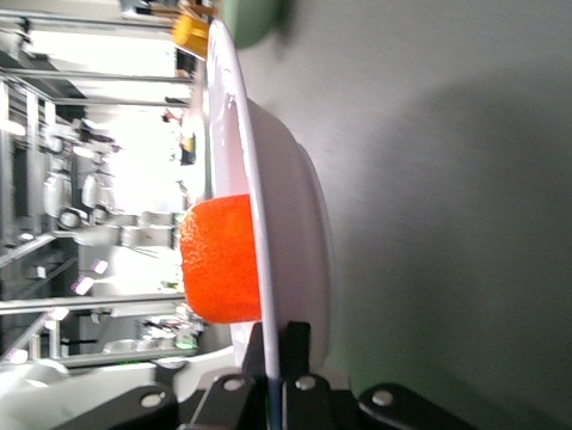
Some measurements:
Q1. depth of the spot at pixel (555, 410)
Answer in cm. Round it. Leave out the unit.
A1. 14

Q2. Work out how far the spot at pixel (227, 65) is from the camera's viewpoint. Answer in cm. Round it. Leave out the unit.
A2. 18

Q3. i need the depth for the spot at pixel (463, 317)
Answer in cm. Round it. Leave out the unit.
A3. 18

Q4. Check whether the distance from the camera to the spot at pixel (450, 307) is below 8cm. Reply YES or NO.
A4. NO

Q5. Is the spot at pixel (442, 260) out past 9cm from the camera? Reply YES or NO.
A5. YES

